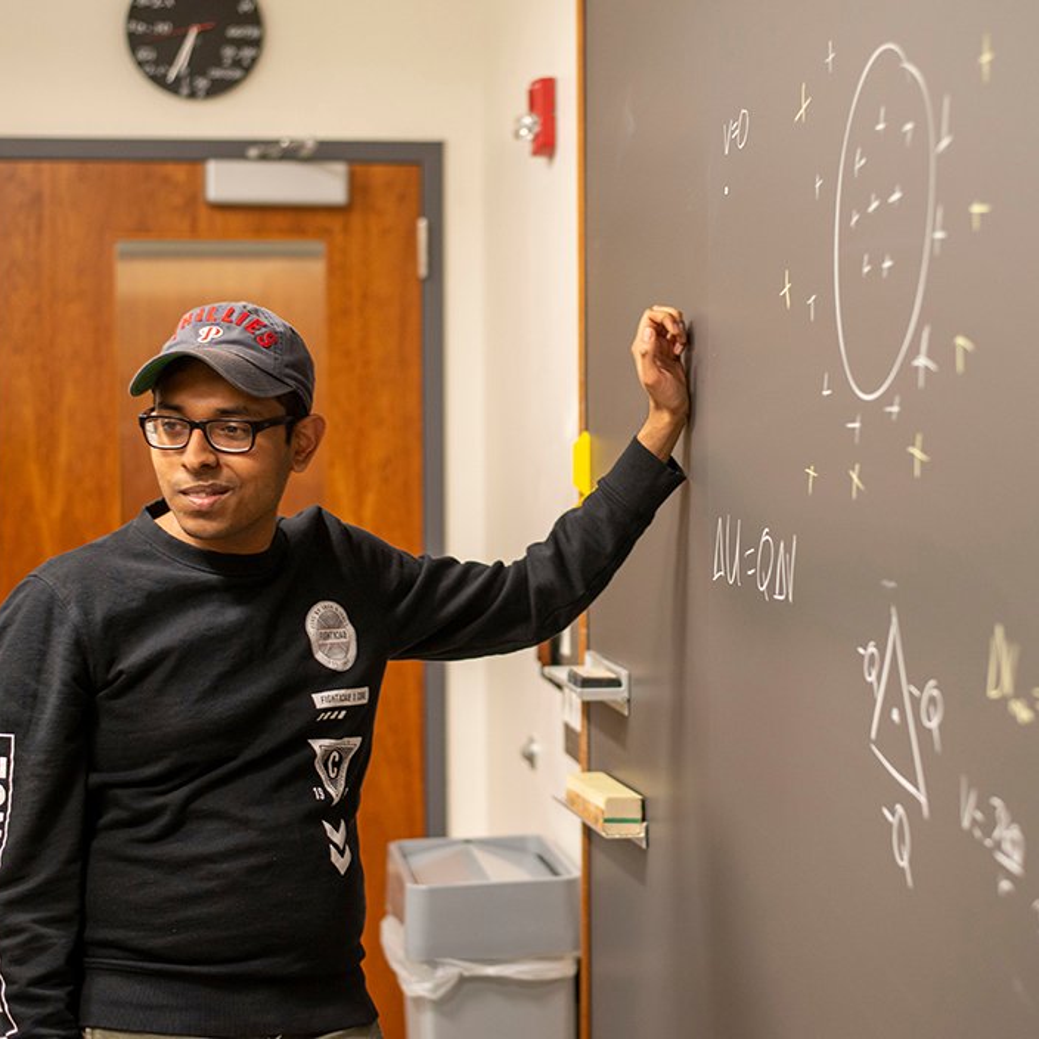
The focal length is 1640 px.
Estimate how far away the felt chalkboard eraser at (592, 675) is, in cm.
215.3
